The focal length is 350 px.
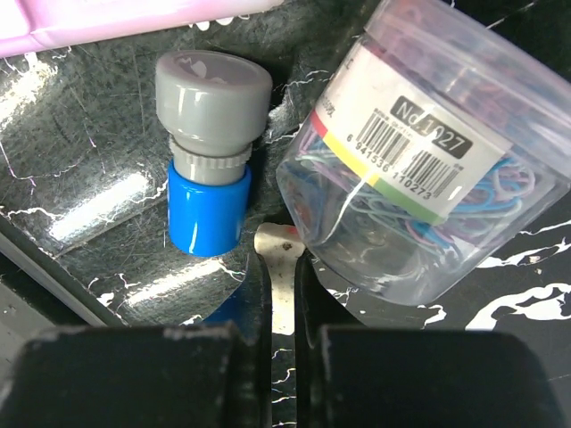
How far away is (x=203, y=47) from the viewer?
0.112 metres

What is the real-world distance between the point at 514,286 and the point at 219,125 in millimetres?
135

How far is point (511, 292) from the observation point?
0.147 metres

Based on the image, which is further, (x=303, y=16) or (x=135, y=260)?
(x=135, y=260)

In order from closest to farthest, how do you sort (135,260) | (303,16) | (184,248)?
(303,16), (184,248), (135,260)

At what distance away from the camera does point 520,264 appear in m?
0.139

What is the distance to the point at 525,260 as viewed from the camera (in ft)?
0.452

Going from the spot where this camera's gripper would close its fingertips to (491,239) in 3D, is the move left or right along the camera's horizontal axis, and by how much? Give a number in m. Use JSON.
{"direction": "right", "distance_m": 0.048}

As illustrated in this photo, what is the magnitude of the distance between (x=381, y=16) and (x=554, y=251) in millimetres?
118

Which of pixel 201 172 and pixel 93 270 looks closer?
pixel 201 172

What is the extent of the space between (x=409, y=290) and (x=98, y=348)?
0.230ft

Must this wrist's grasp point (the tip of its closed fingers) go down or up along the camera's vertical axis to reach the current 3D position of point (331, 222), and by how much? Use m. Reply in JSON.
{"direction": "up", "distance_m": 0.018}

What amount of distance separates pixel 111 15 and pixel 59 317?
0.184 metres

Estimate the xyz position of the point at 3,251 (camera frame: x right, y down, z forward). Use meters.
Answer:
(-0.154, 0.018, 0.186)

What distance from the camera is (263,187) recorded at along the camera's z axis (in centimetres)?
13.7

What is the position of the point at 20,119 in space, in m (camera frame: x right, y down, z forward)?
(-0.106, -0.039, 0.136)

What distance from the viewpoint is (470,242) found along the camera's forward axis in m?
0.078

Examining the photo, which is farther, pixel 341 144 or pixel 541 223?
pixel 541 223

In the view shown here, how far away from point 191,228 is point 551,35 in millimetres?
122

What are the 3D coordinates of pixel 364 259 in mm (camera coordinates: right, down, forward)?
(17, 10, 80)

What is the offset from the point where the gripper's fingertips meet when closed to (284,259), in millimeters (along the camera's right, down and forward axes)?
(0, -3, -11)

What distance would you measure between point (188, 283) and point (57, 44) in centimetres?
11.1

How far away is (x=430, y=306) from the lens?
158mm

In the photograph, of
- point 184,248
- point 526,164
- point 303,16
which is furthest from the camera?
point 184,248

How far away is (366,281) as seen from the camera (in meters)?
0.083

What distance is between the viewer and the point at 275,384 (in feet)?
0.689

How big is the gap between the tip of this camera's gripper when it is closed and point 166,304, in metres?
0.077
